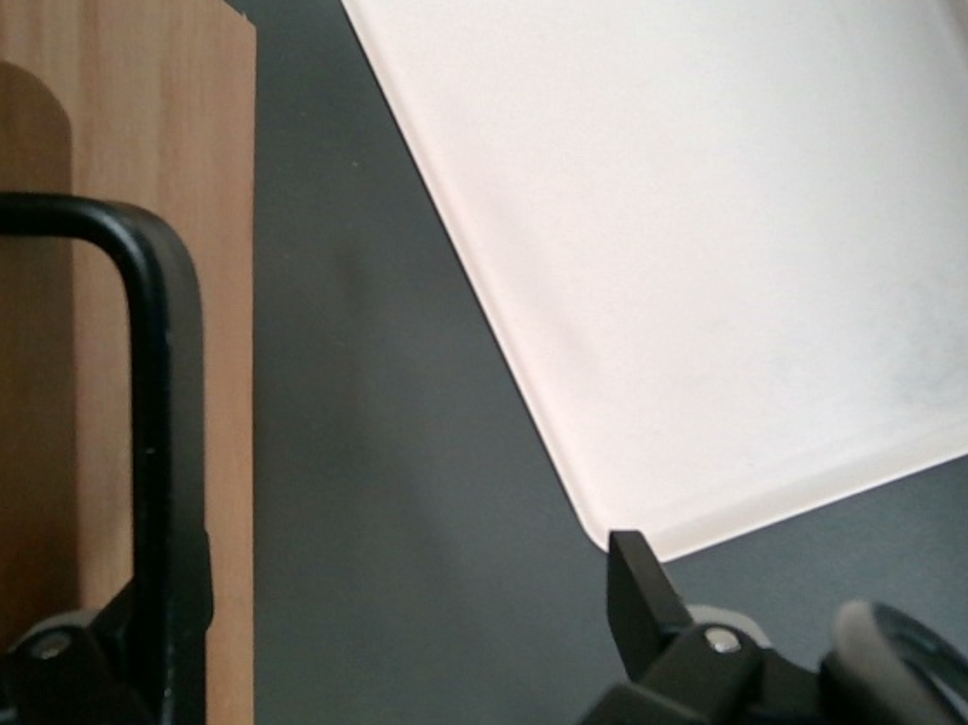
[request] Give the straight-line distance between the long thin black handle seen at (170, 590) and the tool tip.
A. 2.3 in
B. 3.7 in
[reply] A
